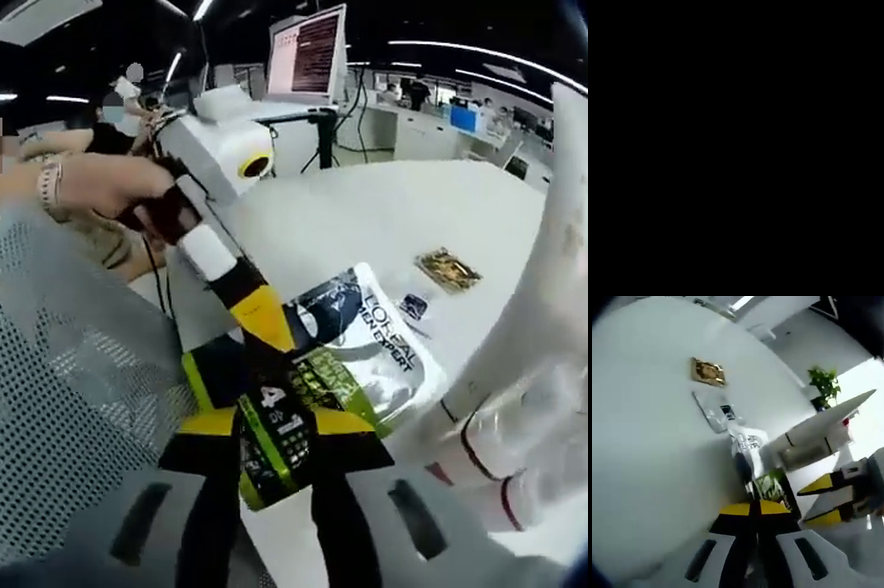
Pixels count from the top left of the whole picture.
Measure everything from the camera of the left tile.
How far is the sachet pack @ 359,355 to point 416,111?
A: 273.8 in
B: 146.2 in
B: 146.2 in
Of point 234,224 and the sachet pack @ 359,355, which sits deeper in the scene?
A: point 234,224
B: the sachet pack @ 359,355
A: point 234,224
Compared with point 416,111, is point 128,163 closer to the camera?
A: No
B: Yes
B: Yes
